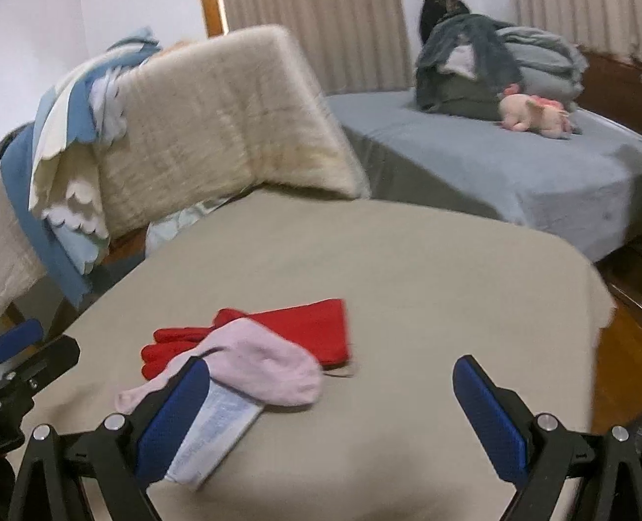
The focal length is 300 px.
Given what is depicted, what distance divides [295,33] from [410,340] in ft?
7.971

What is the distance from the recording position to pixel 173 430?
77 millimetres

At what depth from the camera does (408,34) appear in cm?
201.2

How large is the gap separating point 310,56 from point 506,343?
2439mm

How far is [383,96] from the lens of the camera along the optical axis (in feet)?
5.432

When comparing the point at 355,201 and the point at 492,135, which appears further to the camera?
the point at 492,135

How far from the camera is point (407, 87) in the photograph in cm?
228.9

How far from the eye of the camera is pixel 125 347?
0.279 meters

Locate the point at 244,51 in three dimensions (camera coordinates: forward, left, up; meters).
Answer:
(0.368, 0.118, 0.318)

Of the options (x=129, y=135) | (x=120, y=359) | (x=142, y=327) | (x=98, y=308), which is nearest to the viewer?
(x=120, y=359)

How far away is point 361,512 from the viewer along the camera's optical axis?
134mm

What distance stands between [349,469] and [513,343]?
165 millimetres

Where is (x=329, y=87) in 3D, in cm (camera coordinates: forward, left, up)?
(215.7, -5.5, 140.4)

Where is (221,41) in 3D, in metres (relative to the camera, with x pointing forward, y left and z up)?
(0.357, 0.155, 0.340)

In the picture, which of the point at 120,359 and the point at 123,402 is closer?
the point at 123,402

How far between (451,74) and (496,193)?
0.893 meters

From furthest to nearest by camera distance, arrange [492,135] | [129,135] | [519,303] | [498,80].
[498,80]
[492,135]
[129,135]
[519,303]

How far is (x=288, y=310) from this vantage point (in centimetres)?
28.1

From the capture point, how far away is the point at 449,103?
1183mm

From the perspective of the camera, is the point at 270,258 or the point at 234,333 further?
the point at 270,258

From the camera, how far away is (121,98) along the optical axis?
343 mm

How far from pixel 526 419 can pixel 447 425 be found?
0.428 feet

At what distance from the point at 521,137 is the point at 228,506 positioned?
1.142 m
